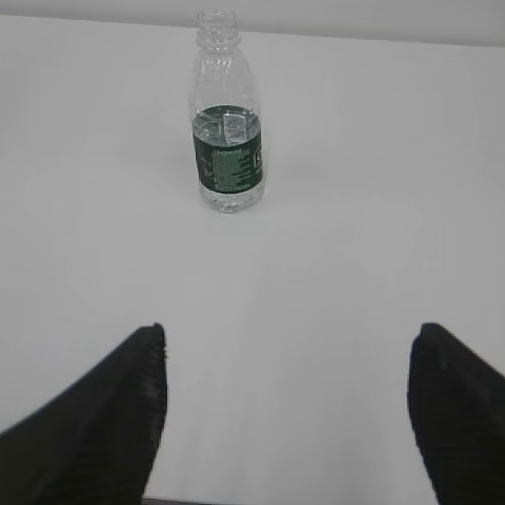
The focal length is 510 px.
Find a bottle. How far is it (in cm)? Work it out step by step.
Location: (222, 92)
Edges: (191, 115), (258, 106)
Size in pixels = sqrt((258 - 191)**2 + (115 - 106)**2) = 68 px
True size ~ 5.5 cm
Distance = focal length * true size / size in pixels = 510 * 5.5 / 68 = 41.2 cm
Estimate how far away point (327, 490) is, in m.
0.314
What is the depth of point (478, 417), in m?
0.080
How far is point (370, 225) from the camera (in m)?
0.465
